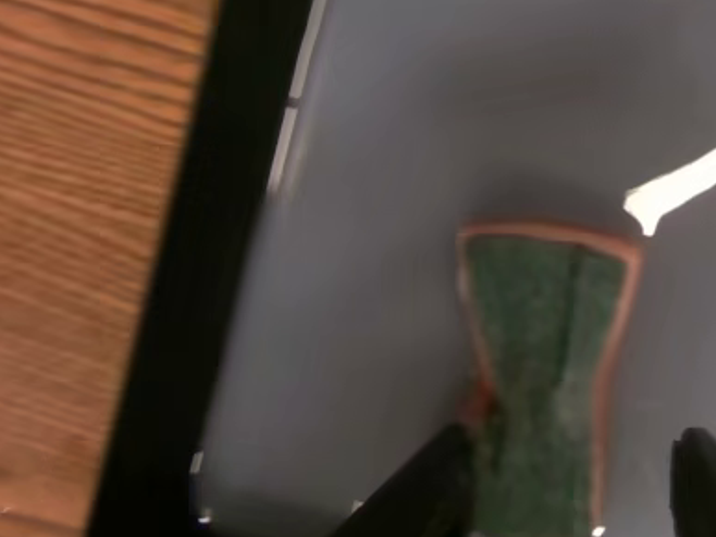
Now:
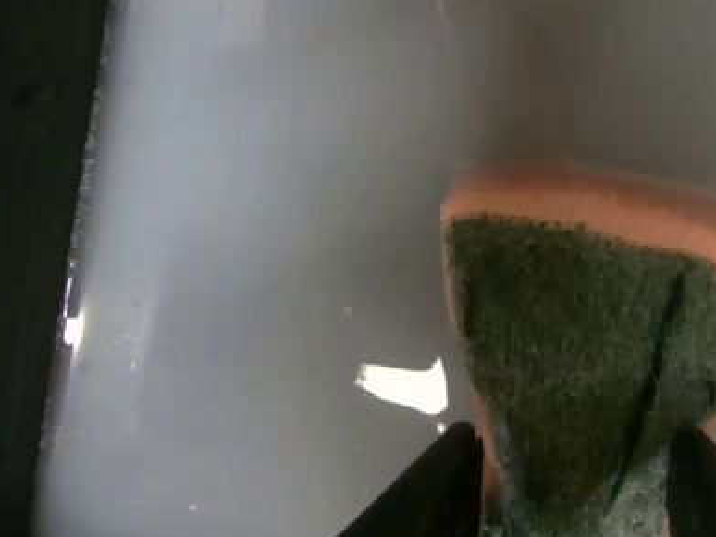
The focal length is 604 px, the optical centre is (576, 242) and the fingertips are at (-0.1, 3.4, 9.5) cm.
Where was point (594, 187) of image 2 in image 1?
[535, 221]
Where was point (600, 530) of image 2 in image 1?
[553, 404]
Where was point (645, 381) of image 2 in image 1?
[566, 308]
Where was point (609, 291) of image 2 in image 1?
[548, 265]
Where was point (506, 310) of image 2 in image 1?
[493, 275]
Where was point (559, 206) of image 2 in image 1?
[519, 228]
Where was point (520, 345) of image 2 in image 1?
[501, 293]
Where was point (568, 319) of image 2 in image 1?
[524, 277]
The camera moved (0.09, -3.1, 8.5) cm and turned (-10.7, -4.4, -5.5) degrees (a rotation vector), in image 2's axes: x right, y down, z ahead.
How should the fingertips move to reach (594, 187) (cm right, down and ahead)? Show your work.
Same point in image 1: (535, 221)
Lens distortion: small
Without the rotation = (535, 221) rotated by (10.7, 4.4, 5.5) degrees = (589, 105)
Parallax in y = 105 - 187 = -82 px
Pixels from centre = 105 - 242 = -137 px
Depth = (focal length * move down - pixels from centre * move ahead) / parallax = (604 * (-3.1) - (-137) * 8.5) / (-82) = (-1872.4 - (-1164.5)) / (-82) = -707.9 / (-82) = 8.6 cm
Right of the camera = (x - centre x) * depth / focal length = (594 - 576) * 8.6 / 604 = 0.3 cm
Down from the camera = (y - centre y) * depth / focal length = (187 - 242) * 8.6 / 604 = -0.8 cm
From the fingertips = (right, down, depth) - fingertips = (0.3, -0.8, 8.6) - (-0.1, 3.4, 9.5) = (0.4, -4.2, -0.9) cm
Between the fingers? no
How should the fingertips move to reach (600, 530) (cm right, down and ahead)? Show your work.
Same point in image 1: (553, 404)
Lens distortion: small
Without the rotation = (553, 404) rotated by (10.7, 4.4, 5.5) degrees = (590, 287)
Parallax in y = 287 - 530 = -243 px
Pixels from centre = 287 - 242 = 45 px
Depth = (focal length * move down - pixels from centre * move ahead) / parallax = (604 * (-3.1) - 45 * 8.5) / (-243) = (-1872.4 - 382.5) / (-243) = -2254.9 / (-243) = 9.3 cm
Right of the camera = (x - centre x) * depth / focal length = (600 - 576) * 9.3 / 604 = 0.4 cm
Down from the camera = (y - centre y) * depth / focal length = (530 - 242) * 9.3 / 604 = 4.4 cm
From the fingertips = (right, down, depth) - fingertips = (0.4, 4.4, 9.3) - (-0.1, 3.4, 9.5) = (0.5, 1.0, -0.2) cm
Between the fingers? yes
